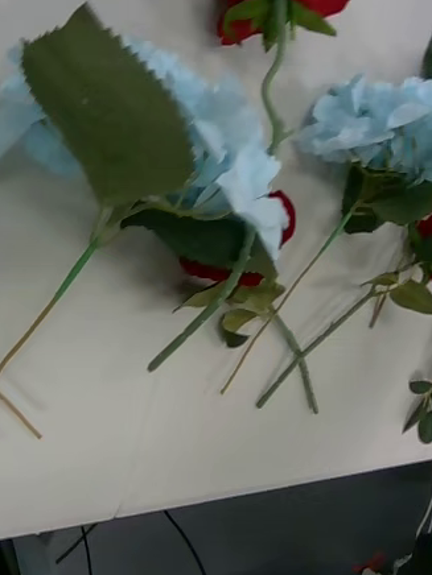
distance from camera to the surface at (x=176, y=563): 163.4 cm
point-to-point distance the surface at (x=20, y=190)–the surface at (x=176, y=563): 163.2 cm
lens-to-surface at (x=78, y=426) distance: 38.2 cm
camera-to-surface at (x=214, y=38) distance: 36.1 cm
range to the surface at (x=362, y=532): 239.2 cm
the surface at (x=223, y=385) observed depth: 46.9 cm
